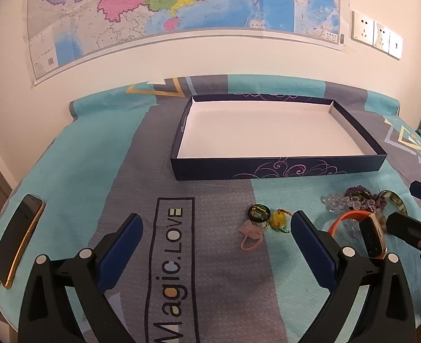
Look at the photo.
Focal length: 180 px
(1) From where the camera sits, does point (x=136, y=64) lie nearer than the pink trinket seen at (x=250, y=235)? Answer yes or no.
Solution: no
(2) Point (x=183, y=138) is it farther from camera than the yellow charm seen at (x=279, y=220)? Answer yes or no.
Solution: yes
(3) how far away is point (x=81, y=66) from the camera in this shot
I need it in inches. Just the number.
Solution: 13.5
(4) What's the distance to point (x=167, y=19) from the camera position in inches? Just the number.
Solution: 11.4
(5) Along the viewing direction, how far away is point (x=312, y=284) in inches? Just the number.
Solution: 4.5
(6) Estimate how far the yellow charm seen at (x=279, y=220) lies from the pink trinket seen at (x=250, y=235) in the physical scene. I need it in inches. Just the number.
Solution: 1.1
